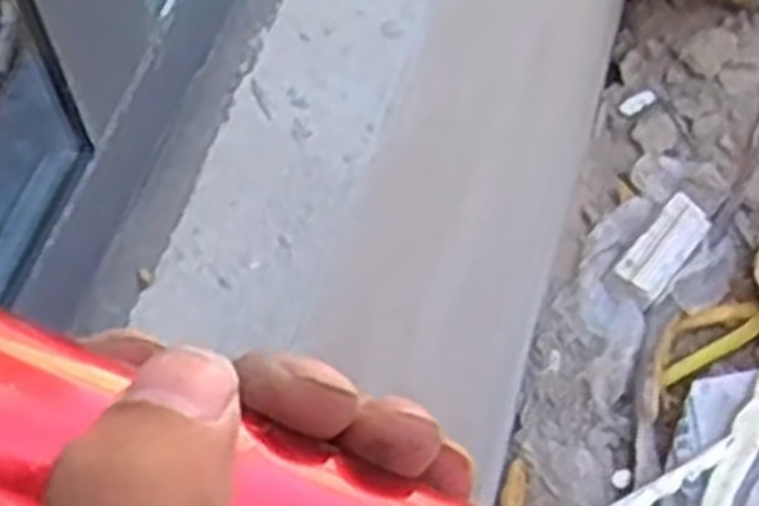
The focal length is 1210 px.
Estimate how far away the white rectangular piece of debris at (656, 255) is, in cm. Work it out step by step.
Opposite edges: (700, 207), (631, 289)
Actual size ~ 15.1 cm
Apparent size = sqrt((700 - 631)**2 + (289 - 207)**2) = 107 px
Distance = focal length * actual size / apparent size = 1210 * 15.1 / 107 = 170.8 cm
